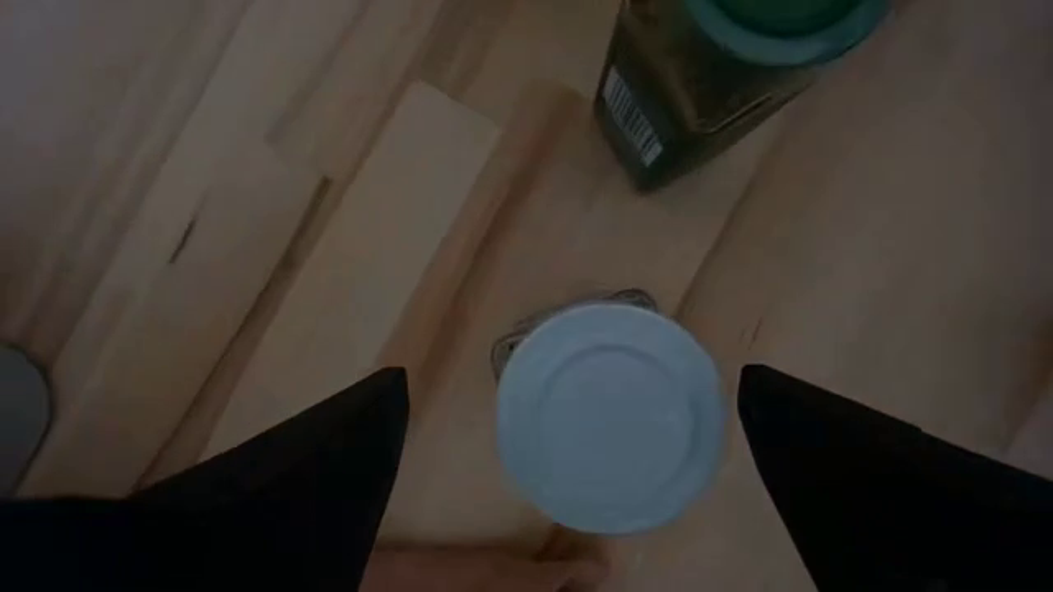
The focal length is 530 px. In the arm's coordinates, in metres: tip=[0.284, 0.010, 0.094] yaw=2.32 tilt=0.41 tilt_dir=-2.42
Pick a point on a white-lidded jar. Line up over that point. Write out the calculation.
White-lidded jar: at (609, 416)
Spot straight below the gripper: (579, 393)
Offset right in the image ≈ 0.004 m
Offset up in the image ≈ -0.003 m
Image right, in the arm's axes = (cos(yaw), sin(yaw)) = (cos(2.32), sin(2.32)) = (-0.681, 0.732)
Image up, in the arm's axes = (-sin(yaw), cos(yaw)) = (-0.732, -0.681)
Move = offset right × image right + offset up × image up = 0.004 × (-0.681, 0.732) + (-0.003) × (-0.732, -0.681) = (-0.001, 0.005) m
New position = tip + move = (0.284, 0.010) + (-0.001, 0.005) = (0.283, 0.015) m
Length of the move = √((-0.001)² + 0.005²) = 0.005 m
Already lined up (within 0.02 m)? 0.005 < 0.02, so yes
